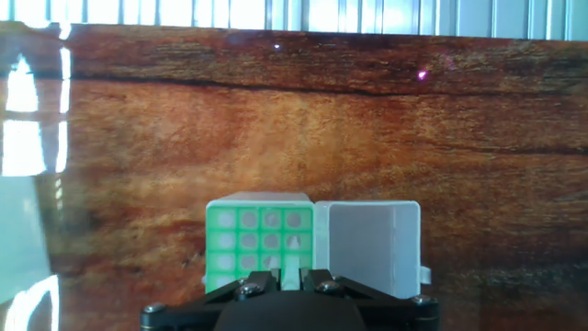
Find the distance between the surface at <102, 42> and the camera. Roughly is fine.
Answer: 45cm
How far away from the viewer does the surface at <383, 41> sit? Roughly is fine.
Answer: 45cm
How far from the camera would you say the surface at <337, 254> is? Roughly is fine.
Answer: 44cm
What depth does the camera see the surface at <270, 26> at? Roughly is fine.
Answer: 45cm
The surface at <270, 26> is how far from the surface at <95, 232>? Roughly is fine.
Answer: 30cm
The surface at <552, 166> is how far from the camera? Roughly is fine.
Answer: 45cm
